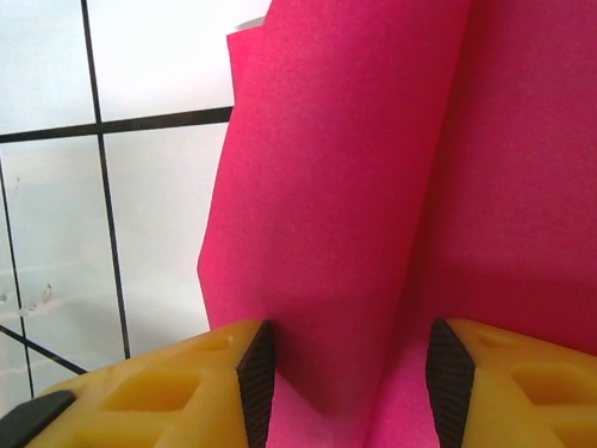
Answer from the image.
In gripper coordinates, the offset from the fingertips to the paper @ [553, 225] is 3.2 cm right, 2.9 cm up and 0.3 cm back.
